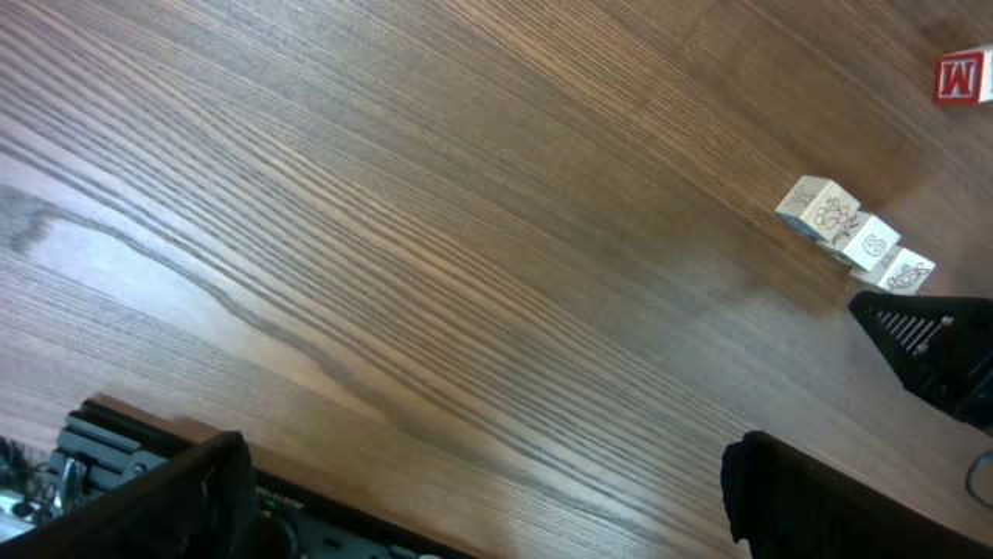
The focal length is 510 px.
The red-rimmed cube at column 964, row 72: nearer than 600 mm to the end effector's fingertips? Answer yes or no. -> yes
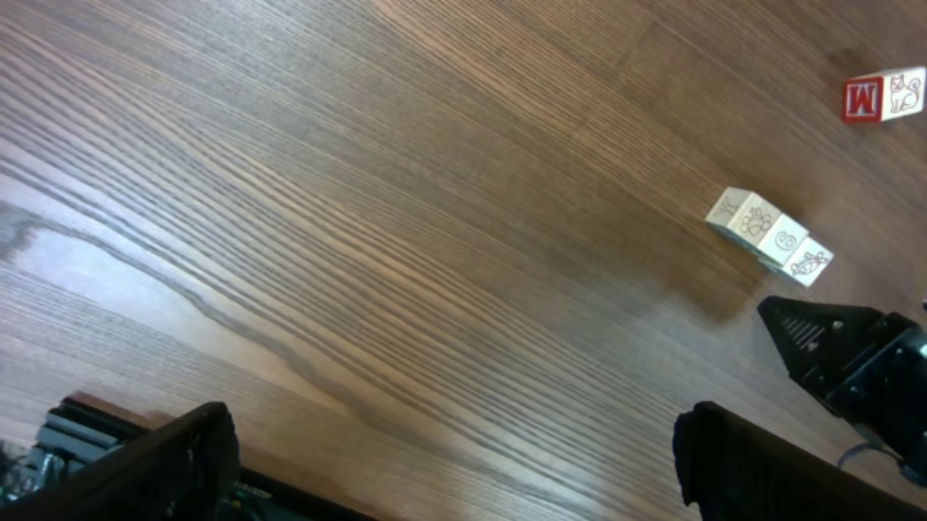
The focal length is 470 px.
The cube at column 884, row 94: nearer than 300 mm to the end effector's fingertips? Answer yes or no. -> no
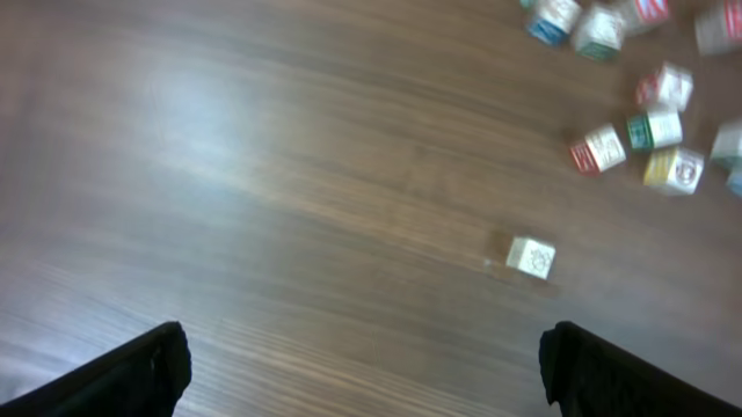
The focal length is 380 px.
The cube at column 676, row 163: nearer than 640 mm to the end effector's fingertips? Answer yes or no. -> yes
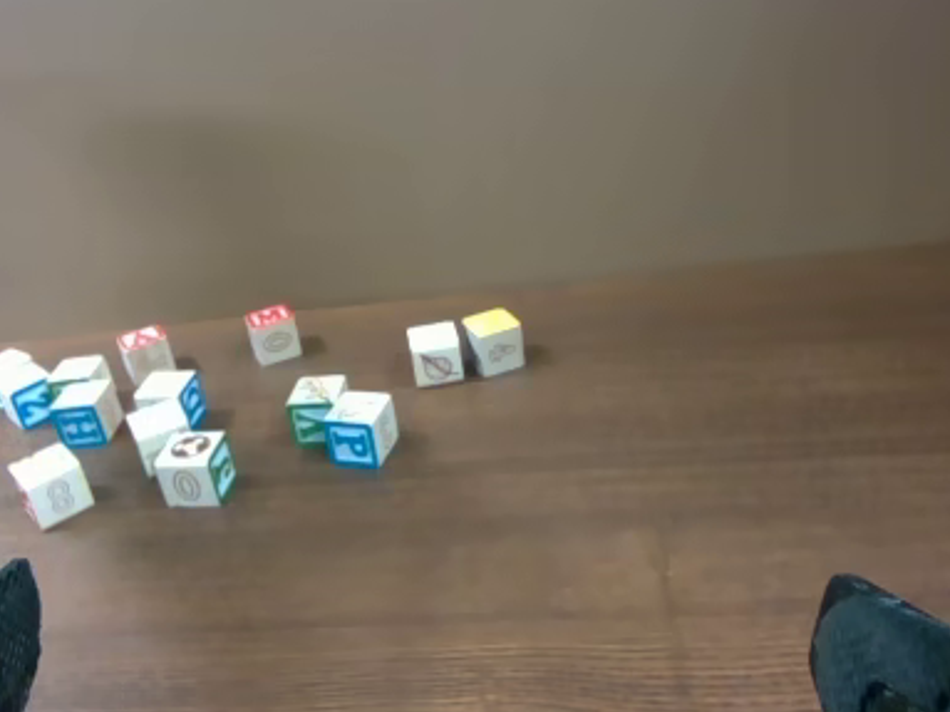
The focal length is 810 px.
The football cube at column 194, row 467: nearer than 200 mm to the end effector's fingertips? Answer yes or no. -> no
